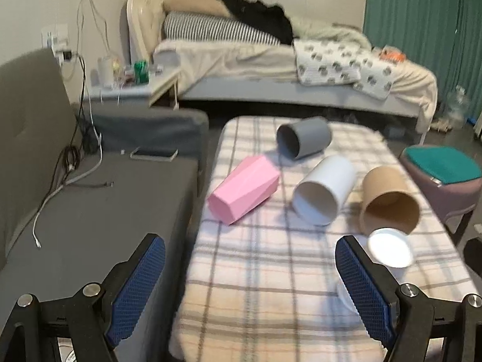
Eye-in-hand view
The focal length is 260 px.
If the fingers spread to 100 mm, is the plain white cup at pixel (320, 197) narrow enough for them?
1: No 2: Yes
2
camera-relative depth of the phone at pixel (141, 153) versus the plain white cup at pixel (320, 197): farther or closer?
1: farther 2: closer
1
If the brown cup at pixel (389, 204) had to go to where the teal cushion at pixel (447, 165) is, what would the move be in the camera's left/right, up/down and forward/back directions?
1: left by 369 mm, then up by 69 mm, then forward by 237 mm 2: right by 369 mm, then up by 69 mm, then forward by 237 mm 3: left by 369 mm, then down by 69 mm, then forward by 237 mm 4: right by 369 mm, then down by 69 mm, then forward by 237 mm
2
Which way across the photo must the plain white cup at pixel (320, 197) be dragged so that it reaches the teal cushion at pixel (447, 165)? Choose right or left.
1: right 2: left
1
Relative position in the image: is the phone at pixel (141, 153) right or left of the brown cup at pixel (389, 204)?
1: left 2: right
1
